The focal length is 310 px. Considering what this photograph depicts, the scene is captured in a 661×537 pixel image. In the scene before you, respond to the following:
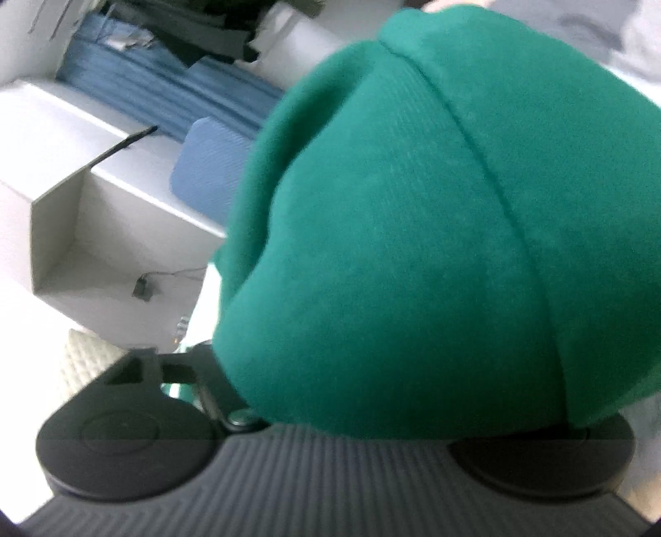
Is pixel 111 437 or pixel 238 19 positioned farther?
pixel 238 19

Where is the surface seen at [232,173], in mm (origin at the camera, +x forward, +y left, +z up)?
(1160, 417, 342)

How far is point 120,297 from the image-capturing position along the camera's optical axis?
1140 millimetres

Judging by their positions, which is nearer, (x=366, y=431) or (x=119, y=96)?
(x=366, y=431)

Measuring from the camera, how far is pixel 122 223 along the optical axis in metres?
1.137

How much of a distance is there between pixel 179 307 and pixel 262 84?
1469mm

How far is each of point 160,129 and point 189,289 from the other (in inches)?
45.91

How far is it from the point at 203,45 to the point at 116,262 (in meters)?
1.079

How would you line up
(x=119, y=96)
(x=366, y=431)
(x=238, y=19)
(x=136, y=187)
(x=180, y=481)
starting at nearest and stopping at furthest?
(x=180, y=481)
(x=366, y=431)
(x=238, y=19)
(x=136, y=187)
(x=119, y=96)

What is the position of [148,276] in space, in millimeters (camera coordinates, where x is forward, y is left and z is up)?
(1285, 908, -96)

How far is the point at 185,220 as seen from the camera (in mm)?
1193

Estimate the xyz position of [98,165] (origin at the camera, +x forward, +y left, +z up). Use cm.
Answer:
(102.5, 106.8, 41.7)

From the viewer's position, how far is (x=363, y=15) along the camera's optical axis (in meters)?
1.641

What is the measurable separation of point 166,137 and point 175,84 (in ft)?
1.254

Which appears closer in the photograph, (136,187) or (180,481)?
(180,481)

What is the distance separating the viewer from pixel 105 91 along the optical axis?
1452 mm

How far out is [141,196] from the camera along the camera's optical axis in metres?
1.095

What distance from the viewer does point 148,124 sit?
1612 millimetres

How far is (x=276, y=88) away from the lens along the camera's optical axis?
1.807 meters

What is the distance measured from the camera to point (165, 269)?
1.294 metres

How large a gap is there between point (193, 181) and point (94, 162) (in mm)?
534

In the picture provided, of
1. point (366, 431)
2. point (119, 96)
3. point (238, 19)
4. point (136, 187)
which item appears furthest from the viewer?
point (119, 96)

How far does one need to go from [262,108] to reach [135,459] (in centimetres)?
208.7
